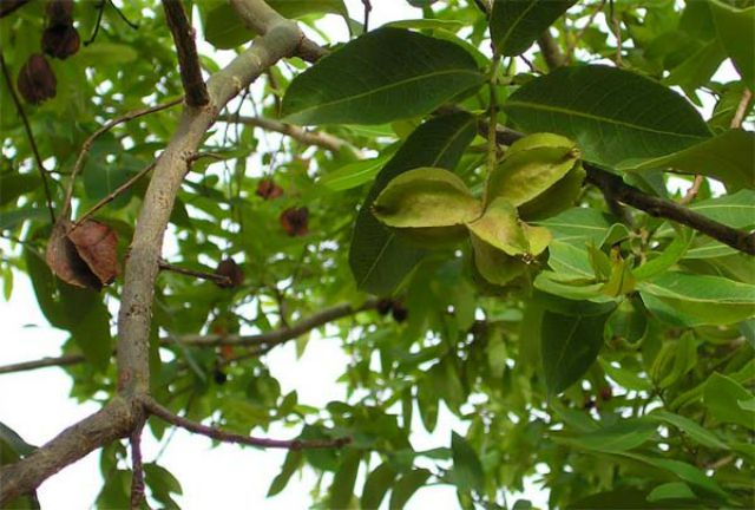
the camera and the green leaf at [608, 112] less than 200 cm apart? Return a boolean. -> True
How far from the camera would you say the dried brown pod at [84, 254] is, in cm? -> Depth: 85.6 cm.
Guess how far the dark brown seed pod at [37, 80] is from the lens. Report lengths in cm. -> 138.5 cm from the camera.
